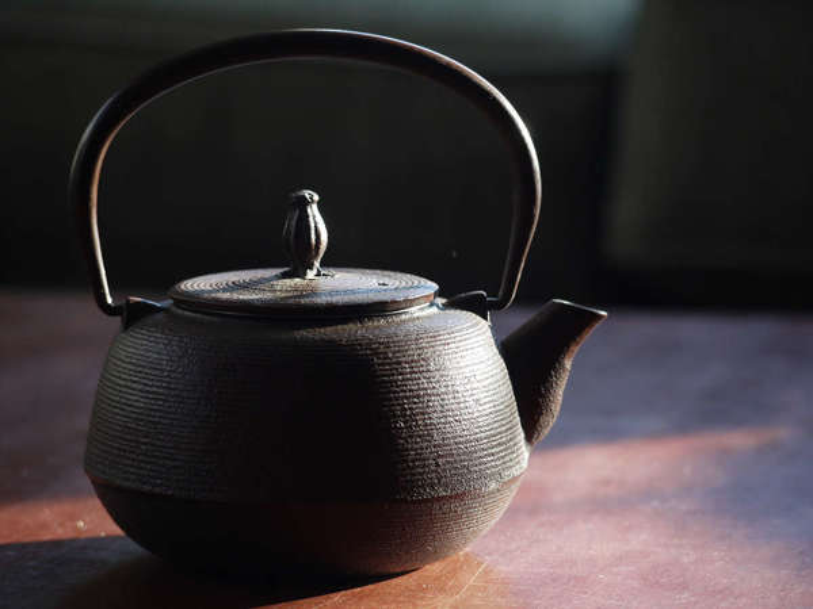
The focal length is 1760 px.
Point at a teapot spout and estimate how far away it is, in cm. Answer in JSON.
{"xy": [545, 362], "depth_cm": 66.2}
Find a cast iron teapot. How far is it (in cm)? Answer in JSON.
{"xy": [317, 371], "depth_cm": 58.9}
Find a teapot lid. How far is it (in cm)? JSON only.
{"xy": [305, 280], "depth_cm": 62.9}
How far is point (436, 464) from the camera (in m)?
0.595
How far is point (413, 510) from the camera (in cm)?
59.3
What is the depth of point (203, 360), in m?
0.596
